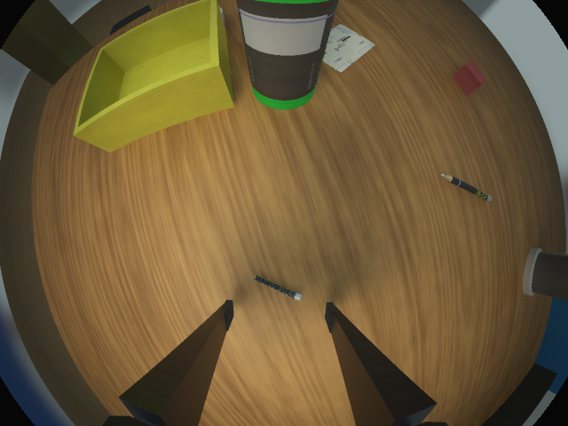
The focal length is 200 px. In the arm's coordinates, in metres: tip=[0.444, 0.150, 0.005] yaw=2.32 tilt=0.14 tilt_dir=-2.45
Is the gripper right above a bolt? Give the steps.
Bolt: pixel (280, 288)
Spot straight below the gripper: (279, 305)
Gap right in the image ≈ 0.000 m
Gap up in the image ≈ 0.016 m
Image right, in the arm's axes = (cos(yaw), sin(yaw)) = (cos(2.32), sin(2.32)) = (-0.681, 0.732)
Image up, in the arm's axes = (-sin(yaw), cos(yaw)) = (-0.732, -0.681)
Move = gap right · image right + gap up · image up = 0.000 · (-0.681, 0.732) + 0.016 · (-0.732, -0.681) = (-0.012, -0.011) m
Goal = tip + move = (0.444, 0.150) + (-0.012, -0.011) = (0.432, 0.139) m
Length of the move = √((-0.012)² + (-0.011)²) = 0.016 m
Lined up (within 0.02 m)? 0.016 < 0.02, so yes
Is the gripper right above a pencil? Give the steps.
Pencil: pixel (467, 187)
Spot straight below the gripper: (279, 305)
Gap right in the image ≈ 0.201 m
Gap up in the image ≈ 0.108 m
Image right, in the arm's axes = (cos(yaw), sin(yaw)) = (cos(2.32), sin(2.32)) = (-0.681, 0.732)
Image up, in the arm's axes = (-sin(yaw), cos(yaw)) = (-0.732, -0.681)
Move = gap right · image right + gap up · image up = 0.201 · (-0.681, 0.732) + 0.108 · (-0.732, -0.681) = (-0.216, 0.074) m
Goal = tip + move = (0.444, 0.150) + (-0.216, 0.074) = (0.228, 0.224) m
Length of the move = √((-0.216)² + 0.074²) = 0.228 m
Lined up (within 0.02 m)? 0.228 ≥ 0.02, so no
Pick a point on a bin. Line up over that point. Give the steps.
Bin: pixel (153, 63)
Spot straight below the gripper: (279, 305)
Gap right in the image ≈ -0.162 m
Gap up in the image ≈ 0.255 m
Image right, in the arm's axes = (cos(yaw), sin(yaw)) = (cos(2.32), sin(2.32)) = (-0.681, 0.732)
Image up, in the arm's axes = (-sin(yaw), cos(yaw)) = (-0.732, -0.681)
Move = gap right · image right + gap up · image up = -0.162 · (-0.681, 0.732) + 0.255 · (-0.732, -0.681) = (-0.076, -0.292) m
Goal = tip + move = (0.444, 0.150) + (-0.076, -0.292) = (0.368, -0.142) m
Length of the move = √((-0.076)² + (-0.292)²) = 0.302 m
Lined up already (within 0.02 m)? 0.302 ≥ 0.02, so no
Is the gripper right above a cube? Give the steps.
Cube: pixel (467, 78)
Spot straight below the gripper: (279, 305)
Gap right in the image ≈ 0.253 m
Gap up in the image ≈ 0.269 m
Image right, in the arm's axes = (cos(yaw), sin(yaw)) = (cos(2.32), sin(2.32)) = (-0.681, 0.732)
Image up, in the arm's axes = (-sin(yaw), cos(yaw)) = (-0.732, -0.681)
Move = gap right · image right + gap up · image up = 0.253 · (-0.681, 0.732) + 0.269 · (-0.732, -0.681) = (-0.369, 0.002) m
Goal = tip + move = (0.444, 0.150) + (-0.369, 0.002) = (0.075, 0.152) m
Length of the move = √((-0.369)² + 0.002²) = 0.369 m
Lined up (within 0.02 m)? 0.369 ≥ 0.02, so no
